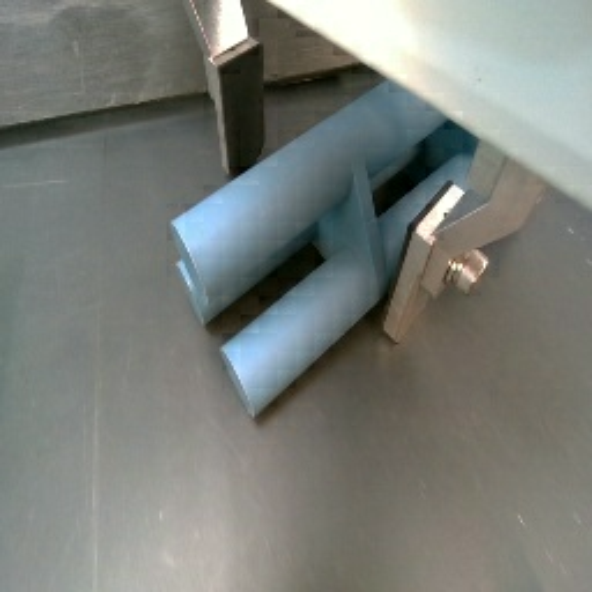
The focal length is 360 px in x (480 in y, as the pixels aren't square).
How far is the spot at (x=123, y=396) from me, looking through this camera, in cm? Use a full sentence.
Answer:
Along the camera's viewing axis, the spot at (x=123, y=396) is 11.9 centimeters out.
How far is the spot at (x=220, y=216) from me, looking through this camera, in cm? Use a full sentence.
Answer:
Along the camera's viewing axis, the spot at (x=220, y=216) is 8.9 centimeters out.
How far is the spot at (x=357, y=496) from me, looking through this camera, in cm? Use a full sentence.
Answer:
Along the camera's viewing axis, the spot at (x=357, y=496) is 10.4 centimeters out.
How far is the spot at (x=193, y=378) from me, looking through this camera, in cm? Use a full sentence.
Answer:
Along the camera's viewing axis, the spot at (x=193, y=378) is 12.2 centimeters out.
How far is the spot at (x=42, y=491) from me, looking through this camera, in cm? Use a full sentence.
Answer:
Along the camera's viewing axis, the spot at (x=42, y=491) is 10.5 centimeters out.
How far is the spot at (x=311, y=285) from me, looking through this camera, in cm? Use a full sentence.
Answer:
Along the camera's viewing axis, the spot at (x=311, y=285) is 11.1 centimeters out.
